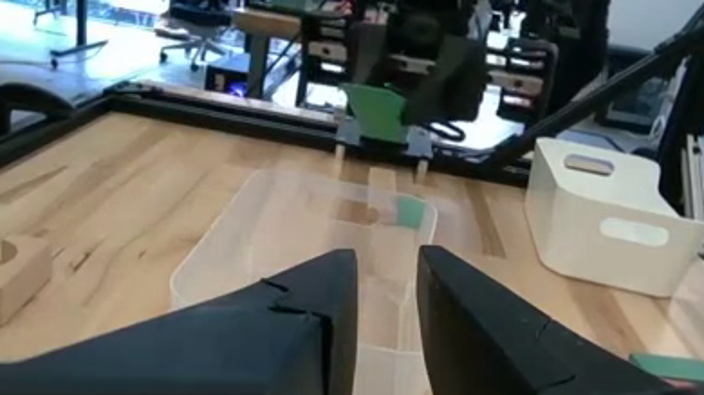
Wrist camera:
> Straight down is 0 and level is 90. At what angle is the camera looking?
approximately 67°
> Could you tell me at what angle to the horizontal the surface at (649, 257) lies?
approximately 88°
